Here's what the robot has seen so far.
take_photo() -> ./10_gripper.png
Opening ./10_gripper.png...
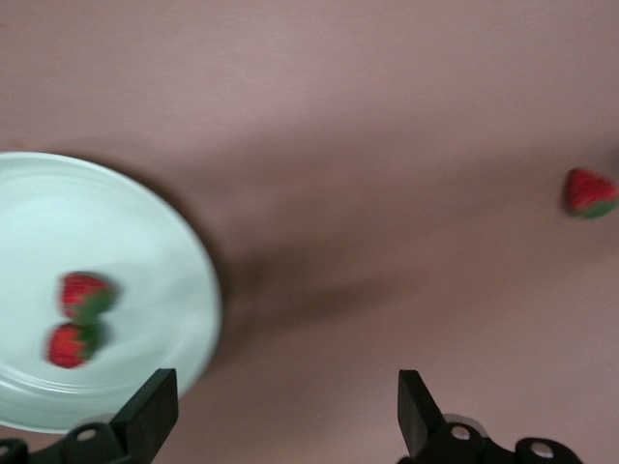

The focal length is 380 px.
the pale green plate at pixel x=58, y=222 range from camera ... 0.241 m
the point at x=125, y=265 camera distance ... 0.255 m
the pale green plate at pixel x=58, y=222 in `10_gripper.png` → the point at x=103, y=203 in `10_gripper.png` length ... 0.033 m
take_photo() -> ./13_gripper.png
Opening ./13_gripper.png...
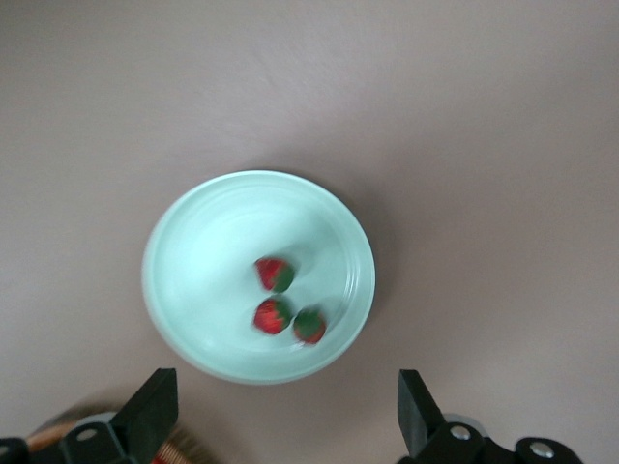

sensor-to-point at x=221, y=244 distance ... 0.335 m
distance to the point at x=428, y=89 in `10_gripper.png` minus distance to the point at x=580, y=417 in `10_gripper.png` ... -0.114 m
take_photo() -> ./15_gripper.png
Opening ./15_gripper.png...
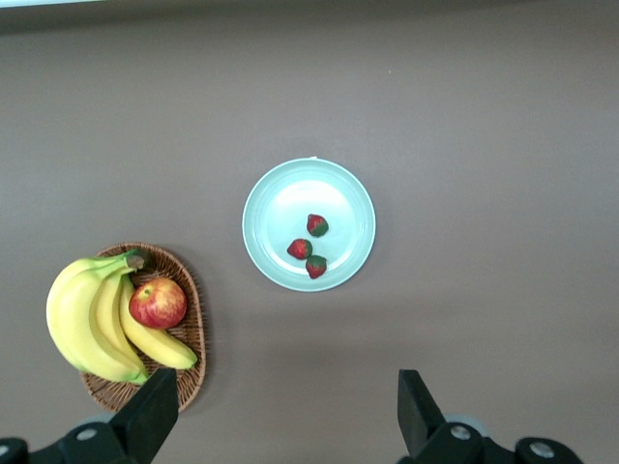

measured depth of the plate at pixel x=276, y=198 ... 0.572 m
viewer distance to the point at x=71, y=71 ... 0.596 m
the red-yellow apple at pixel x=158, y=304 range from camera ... 0.530 m
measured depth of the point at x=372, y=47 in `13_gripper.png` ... 0.300 m
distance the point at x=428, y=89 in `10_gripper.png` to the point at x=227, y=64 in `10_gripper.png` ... 0.134 m
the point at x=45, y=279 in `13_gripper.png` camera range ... 0.345 m
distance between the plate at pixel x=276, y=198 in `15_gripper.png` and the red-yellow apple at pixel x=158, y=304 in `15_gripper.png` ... 0.228 m
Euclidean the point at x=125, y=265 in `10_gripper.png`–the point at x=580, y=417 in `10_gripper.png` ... 0.438 m
